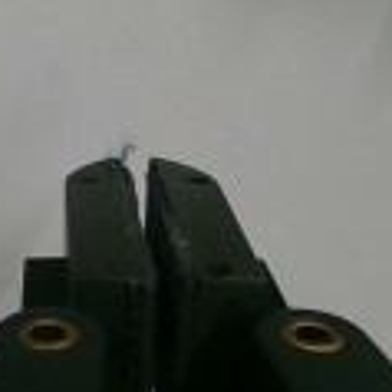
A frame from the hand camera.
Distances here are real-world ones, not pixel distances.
(1) Can you measure pixel (222, 291) to pixel (285, 60)? Tell me briefly.
Solution: Estimated: 0.187 m.
(2) How far do you reckon pixel (54, 47) is from pixel (156, 324)? Tell me briefly.
Solution: I'd say 0.162 m.
(3) is pixel (70, 281) nearer to camera compared to pixel (281, 271)
Yes or no?
Solution: Yes.
